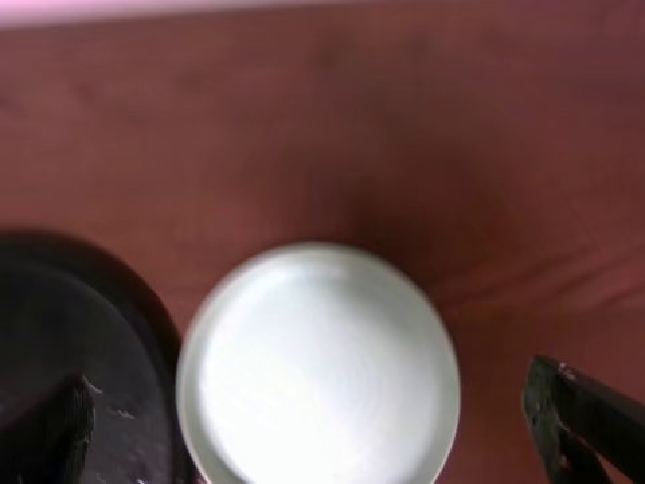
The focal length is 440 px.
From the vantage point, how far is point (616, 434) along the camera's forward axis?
2.83 inches

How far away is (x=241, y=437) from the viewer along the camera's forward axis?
297 mm

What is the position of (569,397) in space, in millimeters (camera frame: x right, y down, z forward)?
(45, 29, 83)

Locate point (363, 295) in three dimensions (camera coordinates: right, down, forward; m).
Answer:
(0.030, 0.039, 0.328)

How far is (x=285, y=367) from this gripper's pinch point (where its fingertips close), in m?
0.23

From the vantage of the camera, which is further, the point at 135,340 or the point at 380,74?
the point at 380,74

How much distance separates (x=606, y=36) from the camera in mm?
429

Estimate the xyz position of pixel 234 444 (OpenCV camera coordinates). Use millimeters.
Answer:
(-61, 138, 294)

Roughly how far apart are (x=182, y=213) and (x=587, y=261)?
32.8cm

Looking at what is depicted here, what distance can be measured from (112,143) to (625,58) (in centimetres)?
48.2

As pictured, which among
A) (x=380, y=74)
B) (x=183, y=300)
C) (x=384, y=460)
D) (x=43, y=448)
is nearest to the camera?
(x=43, y=448)

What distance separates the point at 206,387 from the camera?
303mm

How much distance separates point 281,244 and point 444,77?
0.22 m

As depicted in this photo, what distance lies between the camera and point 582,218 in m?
0.36

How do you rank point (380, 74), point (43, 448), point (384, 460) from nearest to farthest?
1. point (43, 448)
2. point (384, 460)
3. point (380, 74)

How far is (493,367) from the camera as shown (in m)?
0.32

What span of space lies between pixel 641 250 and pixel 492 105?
16.9 centimetres

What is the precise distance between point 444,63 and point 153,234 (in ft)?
1.01

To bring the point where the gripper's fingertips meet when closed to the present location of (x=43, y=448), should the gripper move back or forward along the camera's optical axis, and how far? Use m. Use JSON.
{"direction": "back", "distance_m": 0.018}

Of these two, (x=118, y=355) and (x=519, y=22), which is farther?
(x=519, y=22)

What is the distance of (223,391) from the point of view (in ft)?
1.00

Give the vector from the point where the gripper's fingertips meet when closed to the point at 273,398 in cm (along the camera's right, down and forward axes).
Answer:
(-2.9, 7.6, 21.2)

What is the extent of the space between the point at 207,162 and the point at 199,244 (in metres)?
0.08

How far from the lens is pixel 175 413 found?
29.8cm

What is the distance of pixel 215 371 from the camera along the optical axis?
0.31 metres

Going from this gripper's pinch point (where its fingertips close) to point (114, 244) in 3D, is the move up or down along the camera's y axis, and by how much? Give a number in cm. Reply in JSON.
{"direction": "up", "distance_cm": 3.3}

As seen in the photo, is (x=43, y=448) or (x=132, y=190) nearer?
(x=43, y=448)
